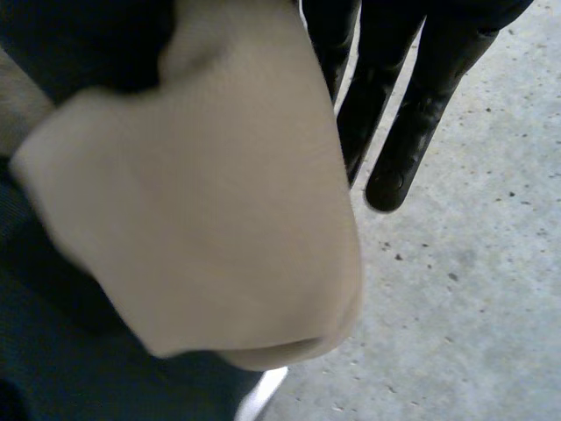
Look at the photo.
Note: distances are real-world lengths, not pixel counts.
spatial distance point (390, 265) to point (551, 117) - 31.9 centimeters
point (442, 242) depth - 47.7 centimeters
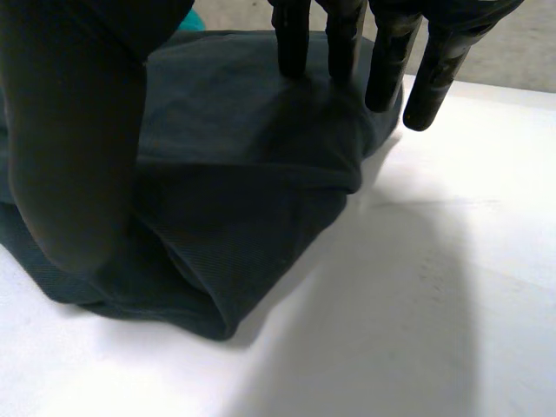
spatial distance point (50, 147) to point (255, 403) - 8.2 centimeters
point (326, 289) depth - 13.4 centimeters
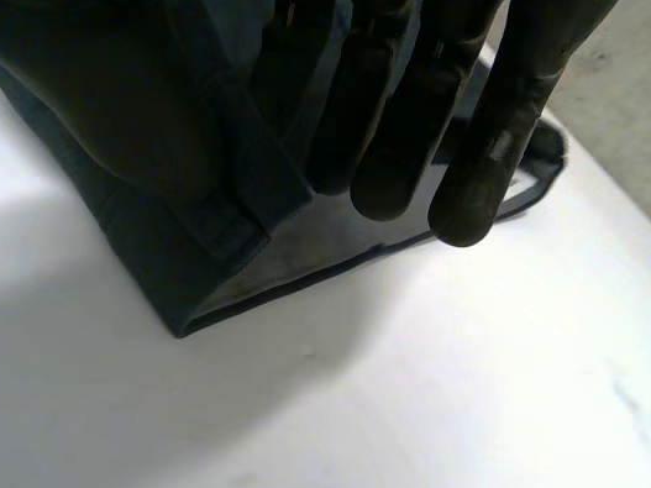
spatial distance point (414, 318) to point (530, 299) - 9.9 centimeters
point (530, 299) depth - 26.4 centimeters
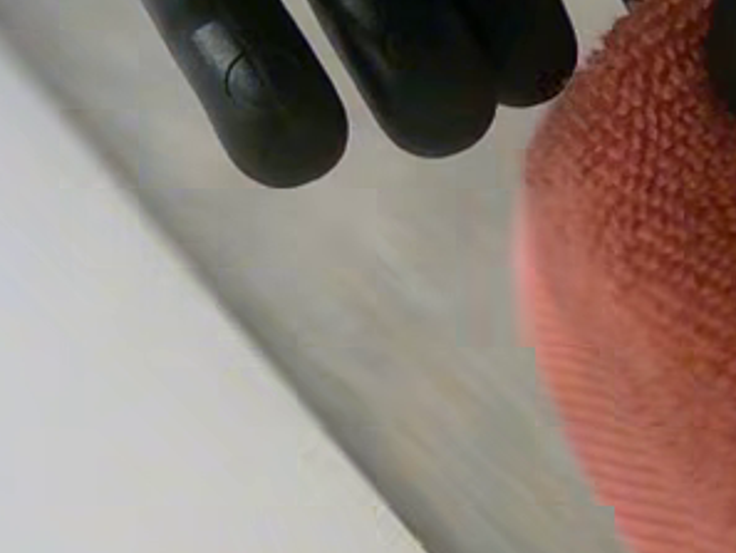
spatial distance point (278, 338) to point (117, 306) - 10.8 centimeters
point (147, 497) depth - 60.4 centimeters
